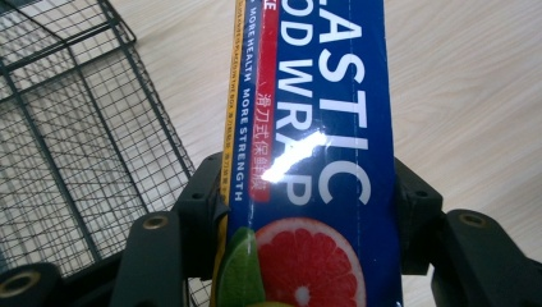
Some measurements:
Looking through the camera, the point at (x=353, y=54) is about 91 millimetres away.
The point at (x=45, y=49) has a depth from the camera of 312 millimetres.
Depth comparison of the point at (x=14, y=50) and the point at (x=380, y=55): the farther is the point at (x=14, y=50).
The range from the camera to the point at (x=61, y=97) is 334 millimetres.
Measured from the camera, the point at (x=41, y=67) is 334 millimetres away.
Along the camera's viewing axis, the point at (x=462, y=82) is 365 millimetres out.
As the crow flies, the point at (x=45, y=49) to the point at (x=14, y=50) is 58 millimetres.
